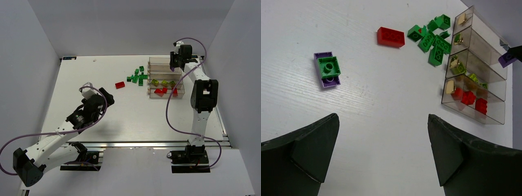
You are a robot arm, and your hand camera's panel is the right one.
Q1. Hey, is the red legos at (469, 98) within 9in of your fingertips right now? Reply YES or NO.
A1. NO

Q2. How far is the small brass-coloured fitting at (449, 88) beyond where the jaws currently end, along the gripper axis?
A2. 8.5in

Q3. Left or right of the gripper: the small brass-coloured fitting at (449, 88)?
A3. right

